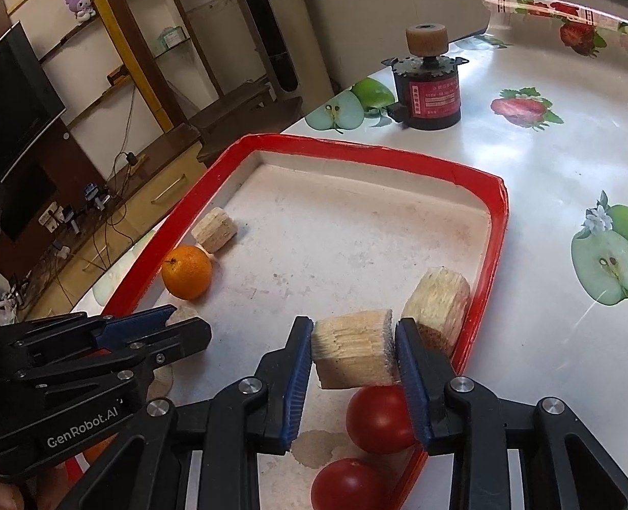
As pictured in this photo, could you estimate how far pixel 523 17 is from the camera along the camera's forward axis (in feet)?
0.938

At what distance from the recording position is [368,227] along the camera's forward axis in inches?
7.50

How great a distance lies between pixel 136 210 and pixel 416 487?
5.617 ft

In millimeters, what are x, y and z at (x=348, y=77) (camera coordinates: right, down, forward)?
(199, -1165, 1814)

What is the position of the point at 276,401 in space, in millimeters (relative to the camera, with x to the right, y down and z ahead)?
(-11, 39, 77)

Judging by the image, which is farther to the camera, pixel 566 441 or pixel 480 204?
pixel 480 204

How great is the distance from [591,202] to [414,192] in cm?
13.0

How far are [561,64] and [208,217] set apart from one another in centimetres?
45.8

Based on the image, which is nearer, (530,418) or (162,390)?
(530,418)

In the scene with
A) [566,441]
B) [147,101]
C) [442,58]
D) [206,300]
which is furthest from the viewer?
[147,101]

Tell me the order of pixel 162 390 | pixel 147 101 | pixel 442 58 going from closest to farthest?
pixel 162 390 < pixel 442 58 < pixel 147 101

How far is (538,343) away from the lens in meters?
0.121

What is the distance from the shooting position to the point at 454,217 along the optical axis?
0.176 m

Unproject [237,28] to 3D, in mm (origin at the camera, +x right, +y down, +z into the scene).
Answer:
(-532, -1422, 1577)

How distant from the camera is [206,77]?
161.0 cm

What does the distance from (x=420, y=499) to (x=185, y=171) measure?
1724 millimetres

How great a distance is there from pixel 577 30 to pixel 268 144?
465mm

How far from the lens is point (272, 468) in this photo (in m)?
0.126

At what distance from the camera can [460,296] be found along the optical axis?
0.422 ft

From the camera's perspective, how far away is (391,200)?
198mm

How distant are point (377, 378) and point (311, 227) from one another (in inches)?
4.58

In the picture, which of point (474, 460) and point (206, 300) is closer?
point (474, 460)

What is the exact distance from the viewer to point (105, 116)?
1442 millimetres
